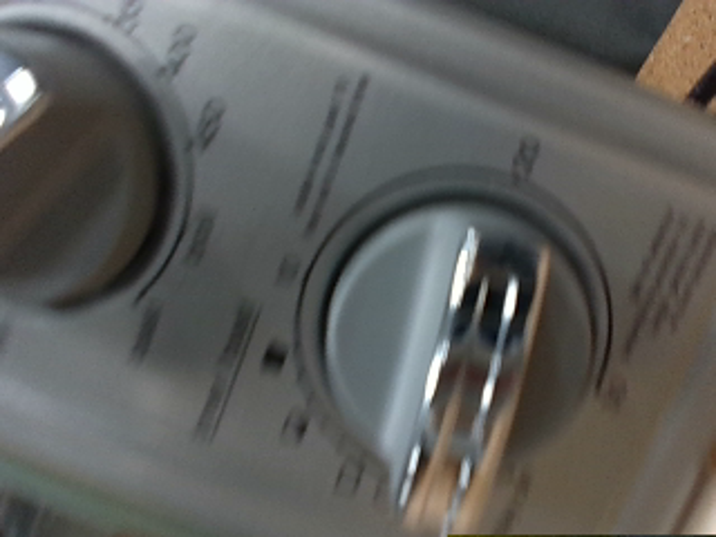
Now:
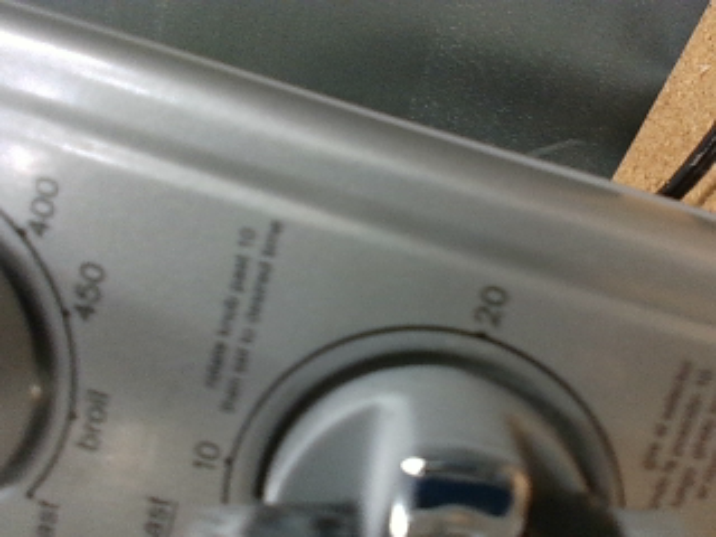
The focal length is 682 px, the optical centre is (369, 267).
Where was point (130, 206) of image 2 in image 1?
[250, 55]
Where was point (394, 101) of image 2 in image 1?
hidden
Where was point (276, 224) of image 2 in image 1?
[365, 77]
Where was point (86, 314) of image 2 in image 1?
[206, 144]
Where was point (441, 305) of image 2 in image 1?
[488, 152]
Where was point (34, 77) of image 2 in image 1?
out of view
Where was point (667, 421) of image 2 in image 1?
[652, 255]
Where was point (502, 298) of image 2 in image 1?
[536, 148]
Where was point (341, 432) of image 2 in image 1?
[406, 242]
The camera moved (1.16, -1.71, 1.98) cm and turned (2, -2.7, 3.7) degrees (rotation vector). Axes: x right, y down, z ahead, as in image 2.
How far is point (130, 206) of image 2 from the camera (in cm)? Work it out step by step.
Match in image 1: (250, 55)
Lens distortion: small
With the camera's turn undone = (250, 55) rotated by (-2, 2.7, -3.7) degrees = (271, 89)
Disparity in x = 271 − 130 = 141 px
Pixels from centre = 271 − 369 = -98 px
Depth = (focal length × move right − pixels from centre × move ahead) ÷ disparity = (682 × 1.16 − (-98) × 1.98) ÷ 141 = (791.12 − (-194.04)) ÷ 141 = 985.16 ÷ 141 = 7.0 cm
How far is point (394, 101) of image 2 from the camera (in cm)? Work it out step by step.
Match in image 1: hidden, so can't triangulate
Depth ≈ 31.9 cm
